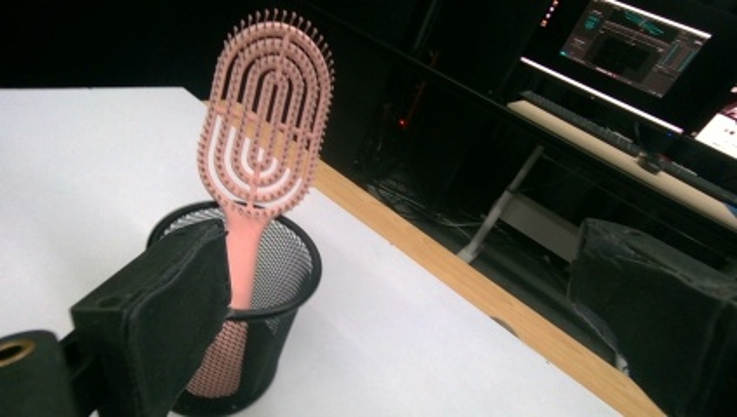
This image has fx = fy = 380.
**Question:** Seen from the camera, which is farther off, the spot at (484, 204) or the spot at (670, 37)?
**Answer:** spot at (484, 204)

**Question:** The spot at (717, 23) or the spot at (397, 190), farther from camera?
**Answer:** spot at (397, 190)

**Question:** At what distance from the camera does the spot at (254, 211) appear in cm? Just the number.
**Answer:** 22.5

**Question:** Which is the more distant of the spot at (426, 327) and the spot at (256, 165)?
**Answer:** spot at (426, 327)

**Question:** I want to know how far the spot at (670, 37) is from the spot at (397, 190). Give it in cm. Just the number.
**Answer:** 124.5

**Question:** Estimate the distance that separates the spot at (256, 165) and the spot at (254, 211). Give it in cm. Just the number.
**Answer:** 2.9

